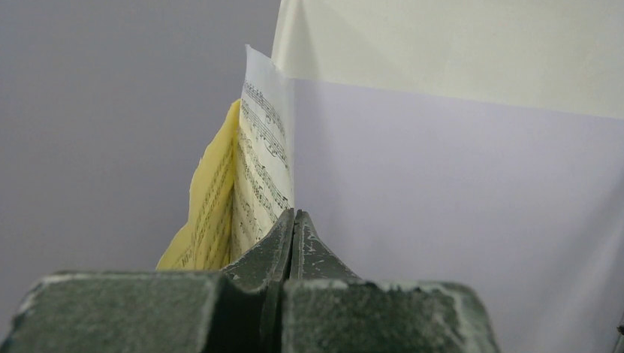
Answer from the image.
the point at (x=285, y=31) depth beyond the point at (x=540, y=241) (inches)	12.3
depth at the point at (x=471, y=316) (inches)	1.2
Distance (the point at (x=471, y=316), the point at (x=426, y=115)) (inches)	36.0
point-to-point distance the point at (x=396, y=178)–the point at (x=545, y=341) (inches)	20.6
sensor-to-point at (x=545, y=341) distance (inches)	30.1
